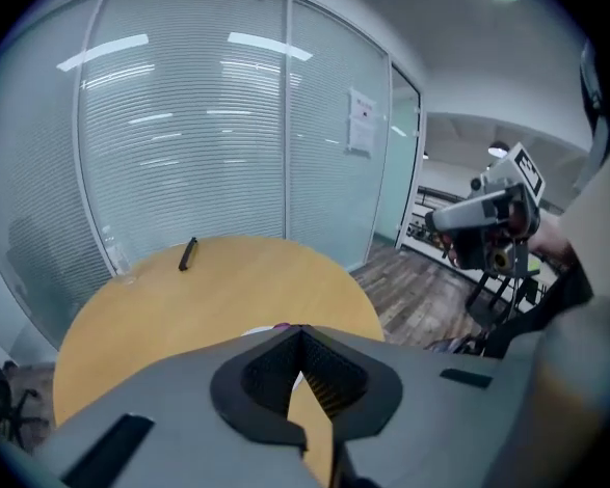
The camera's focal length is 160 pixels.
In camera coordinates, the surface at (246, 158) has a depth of 74.8 cm.
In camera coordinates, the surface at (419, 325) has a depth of 107.1 cm.
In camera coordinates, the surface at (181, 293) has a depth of 39.9 cm.
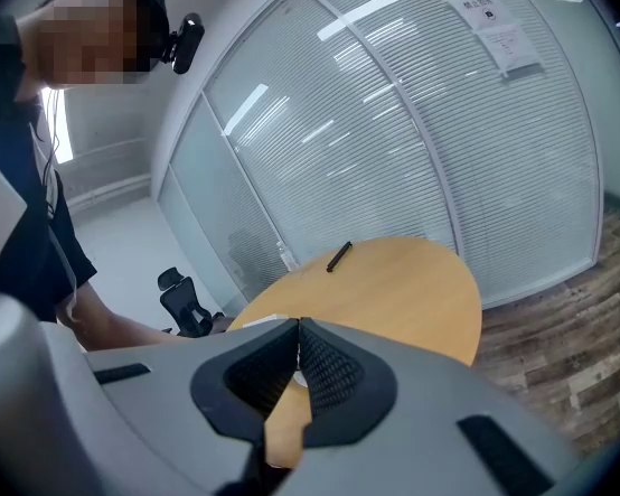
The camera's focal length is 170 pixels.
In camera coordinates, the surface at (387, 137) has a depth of 68.6 cm.
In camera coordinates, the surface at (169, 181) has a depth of 172.1 cm.
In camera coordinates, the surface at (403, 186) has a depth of 76.4 cm.
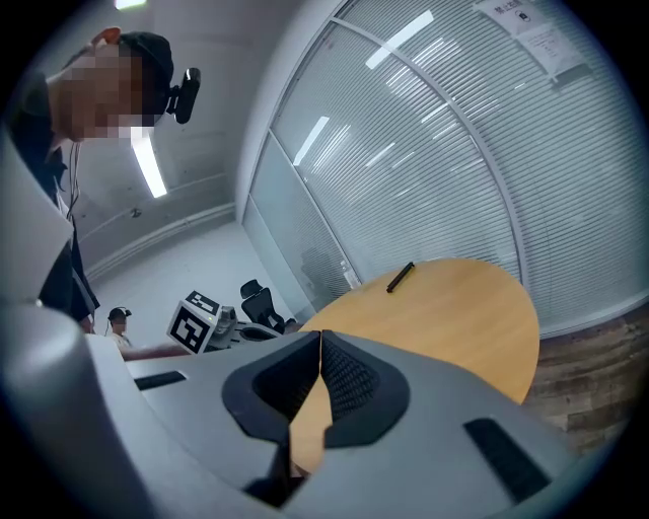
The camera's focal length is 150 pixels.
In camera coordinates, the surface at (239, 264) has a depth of 276.4 cm.
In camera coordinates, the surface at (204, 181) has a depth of 216.6 cm.
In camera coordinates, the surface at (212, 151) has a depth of 188.9 cm.
